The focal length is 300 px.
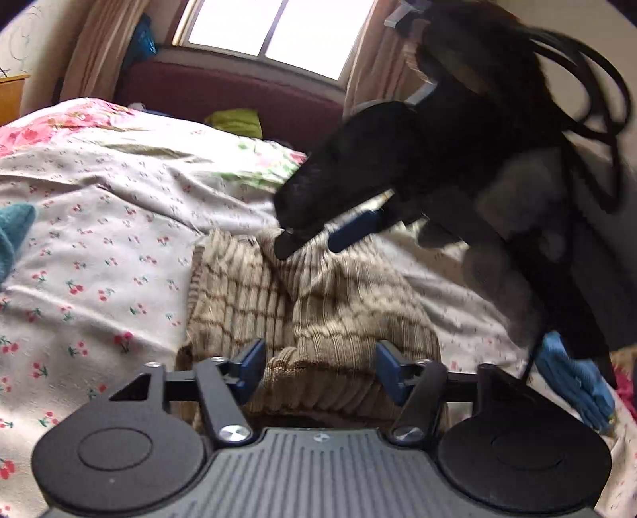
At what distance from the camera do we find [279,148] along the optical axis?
3.203 feet

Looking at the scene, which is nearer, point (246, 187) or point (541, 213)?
point (541, 213)

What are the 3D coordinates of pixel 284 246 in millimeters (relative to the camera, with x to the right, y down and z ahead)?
(-22, -19, 182)

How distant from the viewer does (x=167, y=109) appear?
5.184ft

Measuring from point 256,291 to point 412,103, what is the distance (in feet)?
0.59

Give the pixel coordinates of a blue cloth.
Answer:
[573,379]

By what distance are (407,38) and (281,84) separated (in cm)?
215.3

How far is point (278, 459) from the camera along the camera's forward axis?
52 mm

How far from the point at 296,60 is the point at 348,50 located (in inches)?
17.17

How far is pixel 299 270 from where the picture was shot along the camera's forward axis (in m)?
0.24

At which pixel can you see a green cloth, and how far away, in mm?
(235, 122), 1608 mm

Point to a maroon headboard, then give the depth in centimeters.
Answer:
(239, 96), 168.5 centimeters

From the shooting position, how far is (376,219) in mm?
207

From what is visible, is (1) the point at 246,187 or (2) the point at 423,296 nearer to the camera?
(2) the point at 423,296

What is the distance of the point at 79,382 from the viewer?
12.9 cm

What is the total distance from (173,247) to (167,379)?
9.41 inches

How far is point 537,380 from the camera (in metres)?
0.33

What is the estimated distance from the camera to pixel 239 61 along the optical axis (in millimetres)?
1667

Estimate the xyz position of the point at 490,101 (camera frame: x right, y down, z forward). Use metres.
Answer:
(0.062, -0.064, 0.082)

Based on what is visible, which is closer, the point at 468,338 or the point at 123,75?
the point at 468,338

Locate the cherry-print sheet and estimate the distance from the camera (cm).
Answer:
(100, 259), 20.9 cm
